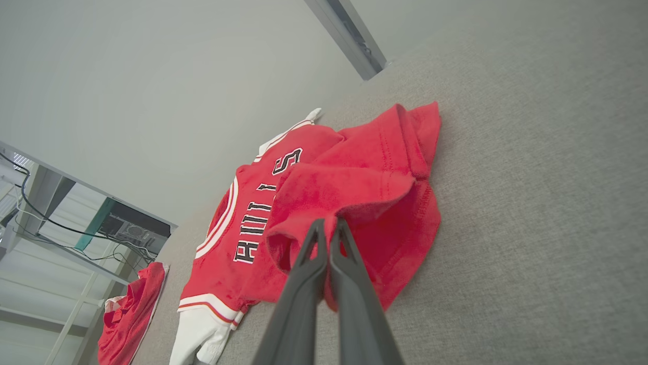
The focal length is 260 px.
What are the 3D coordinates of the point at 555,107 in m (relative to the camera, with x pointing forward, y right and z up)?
(0.152, 0.139, 0.045)

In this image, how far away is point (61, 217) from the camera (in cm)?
180.3

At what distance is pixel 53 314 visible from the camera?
1655mm

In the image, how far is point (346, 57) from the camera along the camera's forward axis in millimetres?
603

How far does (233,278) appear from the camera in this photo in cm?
27.0

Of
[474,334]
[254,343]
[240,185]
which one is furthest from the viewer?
[240,185]

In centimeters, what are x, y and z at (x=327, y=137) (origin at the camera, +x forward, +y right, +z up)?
(28.2, 0.4, 4.8)

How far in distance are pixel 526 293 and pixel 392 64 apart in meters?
0.323

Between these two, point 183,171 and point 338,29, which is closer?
point 338,29

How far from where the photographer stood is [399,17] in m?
0.544

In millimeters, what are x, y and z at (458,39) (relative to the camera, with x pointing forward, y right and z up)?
(272, 139, 148)

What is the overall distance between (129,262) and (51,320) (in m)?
0.665

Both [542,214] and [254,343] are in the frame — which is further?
[254,343]

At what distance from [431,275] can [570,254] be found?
63 mm

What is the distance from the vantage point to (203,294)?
0.956 feet

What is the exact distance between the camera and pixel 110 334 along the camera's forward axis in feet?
1.392

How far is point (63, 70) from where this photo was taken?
0.609 meters

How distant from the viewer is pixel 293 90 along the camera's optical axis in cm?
65.3

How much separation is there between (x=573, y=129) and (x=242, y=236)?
29.2 centimetres

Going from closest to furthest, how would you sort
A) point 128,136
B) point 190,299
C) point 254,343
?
point 254,343 → point 190,299 → point 128,136

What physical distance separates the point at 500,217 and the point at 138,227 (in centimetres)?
163.7

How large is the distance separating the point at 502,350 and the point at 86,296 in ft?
8.543

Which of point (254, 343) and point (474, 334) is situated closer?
point (474, 334)
